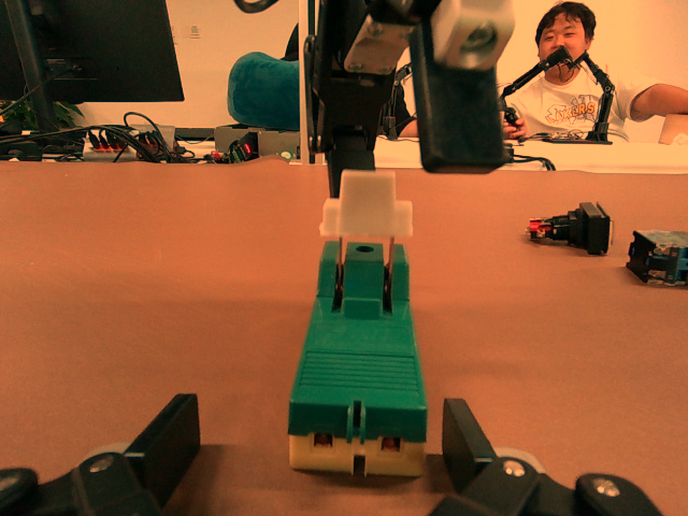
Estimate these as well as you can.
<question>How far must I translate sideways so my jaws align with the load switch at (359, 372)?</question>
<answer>1.5 cm right or so.</answer>
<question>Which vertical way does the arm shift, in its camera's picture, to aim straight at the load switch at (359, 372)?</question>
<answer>Up in the wrist-cam view.</answer>
